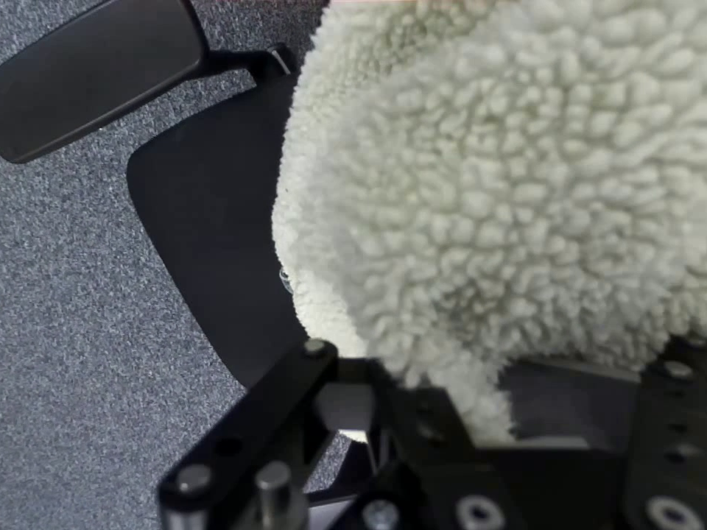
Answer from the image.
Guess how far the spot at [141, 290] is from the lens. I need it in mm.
About 1394 mm

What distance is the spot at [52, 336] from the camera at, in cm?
About 152.2 cm

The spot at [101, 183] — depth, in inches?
About 51.0 in

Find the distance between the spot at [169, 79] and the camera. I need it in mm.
About 423 mm

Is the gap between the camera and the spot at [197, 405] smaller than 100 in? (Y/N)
Y

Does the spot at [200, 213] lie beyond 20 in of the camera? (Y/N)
Y

